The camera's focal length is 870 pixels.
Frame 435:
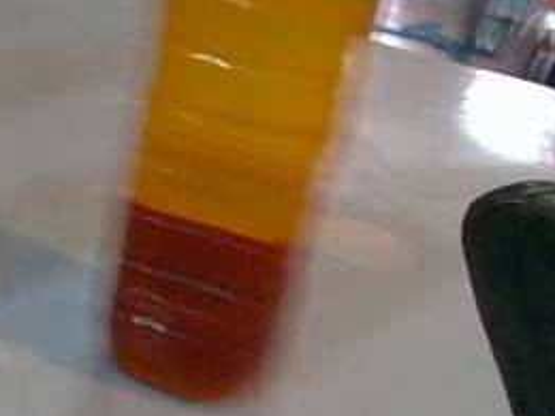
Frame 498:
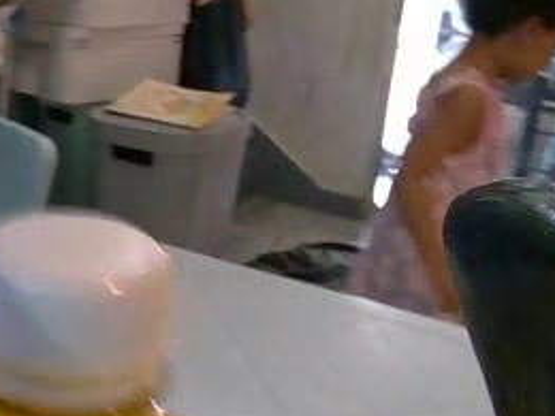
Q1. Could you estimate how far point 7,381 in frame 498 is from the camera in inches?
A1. 4.3 in.

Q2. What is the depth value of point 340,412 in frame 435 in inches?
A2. 10.9 in.

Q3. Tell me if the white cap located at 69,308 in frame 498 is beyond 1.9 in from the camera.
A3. Yes.

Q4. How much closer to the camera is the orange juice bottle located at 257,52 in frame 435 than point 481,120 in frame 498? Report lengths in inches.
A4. 40.0 in.

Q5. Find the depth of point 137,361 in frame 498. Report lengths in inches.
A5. 4.4 in.

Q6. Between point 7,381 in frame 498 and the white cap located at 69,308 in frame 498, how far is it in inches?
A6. 0.6 in.

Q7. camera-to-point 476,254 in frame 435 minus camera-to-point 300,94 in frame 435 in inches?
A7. -4.7 in.

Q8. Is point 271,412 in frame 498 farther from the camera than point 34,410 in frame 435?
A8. Yes.

